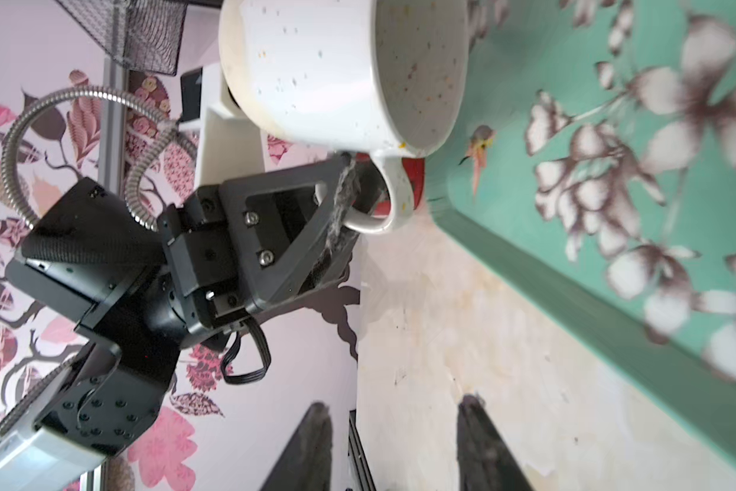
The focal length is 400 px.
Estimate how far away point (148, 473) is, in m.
0.712
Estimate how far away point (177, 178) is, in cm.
72.3
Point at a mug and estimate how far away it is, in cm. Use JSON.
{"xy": [342, 23], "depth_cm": 14.5}
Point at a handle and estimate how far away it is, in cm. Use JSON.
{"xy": [362, 223], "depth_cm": 19.8}
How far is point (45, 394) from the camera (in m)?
0.275
